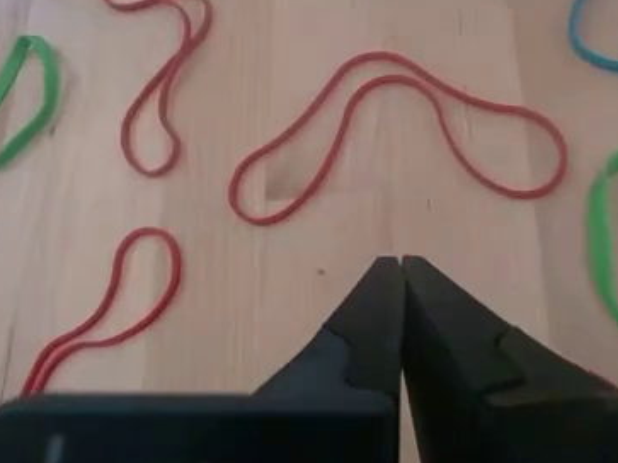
Prompt: Compared with the spot at column 142, row 75, is the spot at column 237, row 184 closer to the camera?
Response: yep

Prompt: Please verify whether the lens is less than 90 mm from the spot at column 486, row 426.
Response: yep

Prompt: The spot at column 263, row 74: more than 500 mm from the lens or not?
Response: nope

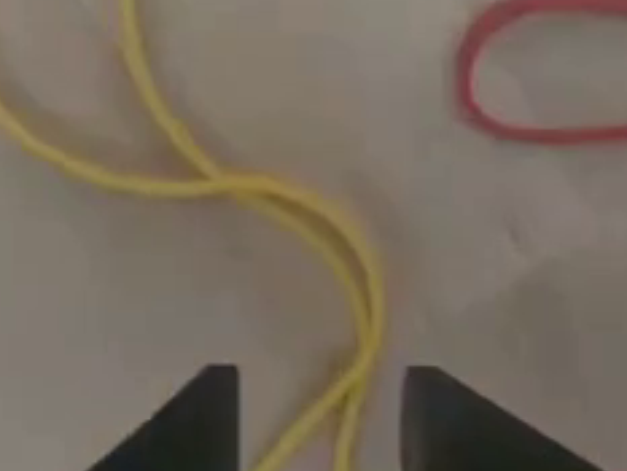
Prompt: Please verify whether the lens is less than 300 mm from the spot at column 68, row 270.
Response: yep

Prompt: The spot at column 216, row 95: more than 200 mm from the lens or not?
Response: nope

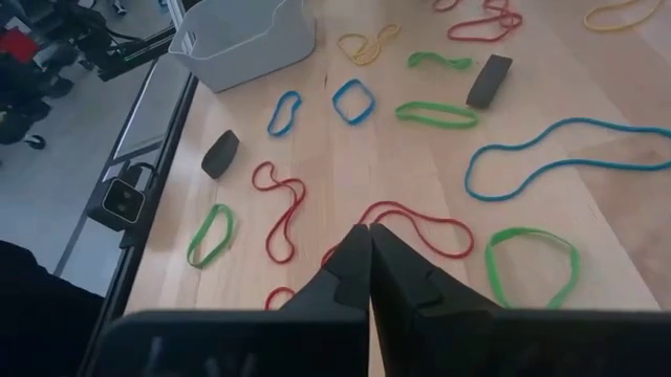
Prompt: Please verify whether the lens is less than 4000 mm from the spot at column 141, row 132.
Response: yep

Prompt: The spot at column 435, row 82: more than 200 mm from the lens or not?
Response: yep

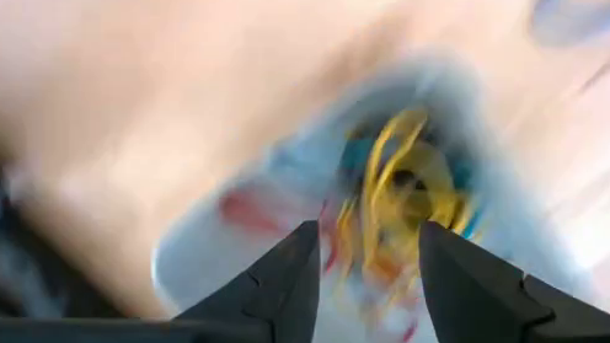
Prompt: Please verify whether the lens is less than 300 mm from the spot at column 389, row 143.
Response: yep

Prompt: The spot at column 517, row 143: more than 260 mm from the lens or not?
Response: nope

